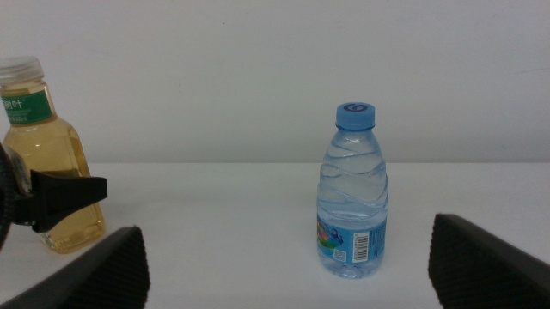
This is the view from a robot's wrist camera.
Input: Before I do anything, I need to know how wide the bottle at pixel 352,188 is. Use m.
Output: 0.060m.
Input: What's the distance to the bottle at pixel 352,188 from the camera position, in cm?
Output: 33.3cm.
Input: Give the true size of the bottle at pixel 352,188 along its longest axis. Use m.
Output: 0.164m.
